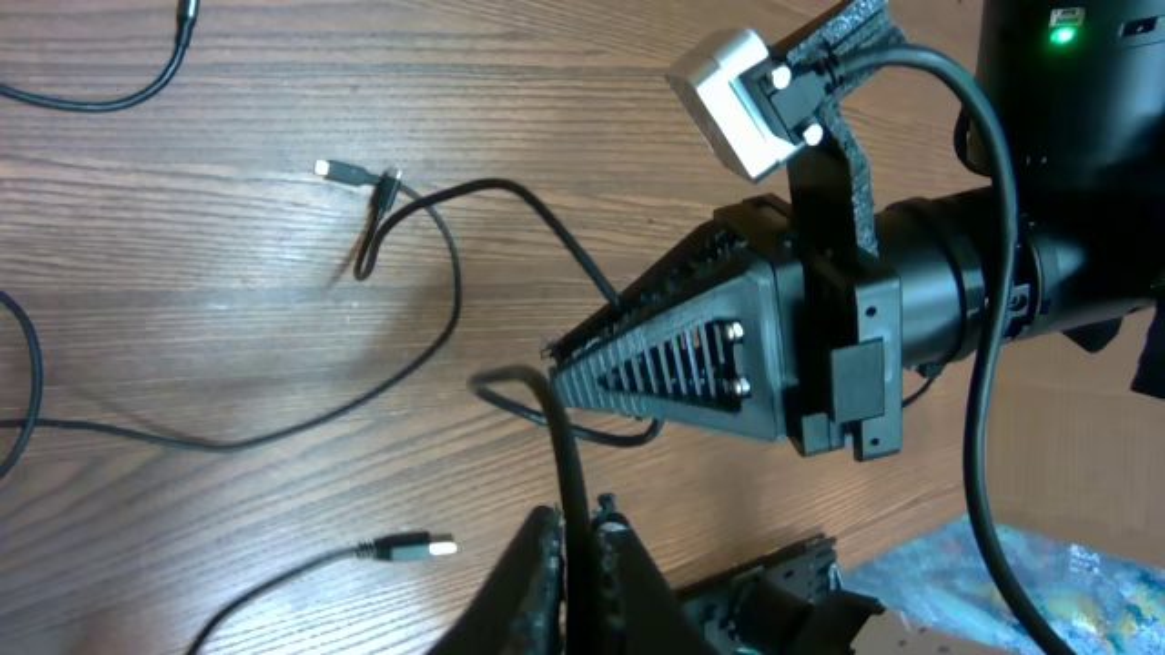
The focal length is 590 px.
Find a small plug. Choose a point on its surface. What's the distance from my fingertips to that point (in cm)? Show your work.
Where the fingertips would meet: pixel (578, 537), depth: about 9.5 cm
Small plug: pixel (410, 546), depth: about 42.3 cm
Ahead = object depth - fingertip depth = 42.3 - 9.5 = 32.8 cm
Right of the fingertips: about -12.4 cm
Down from the fingertips: about 12.3 cm
Total distance = sqrt(ahead^2 + right^2 + down^2) = sqrt(32.8^2 + (-12.4)^2 + 12.3^2) = 37.2 cm
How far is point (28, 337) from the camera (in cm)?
30.7
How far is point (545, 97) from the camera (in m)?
0.464
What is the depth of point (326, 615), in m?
0.395
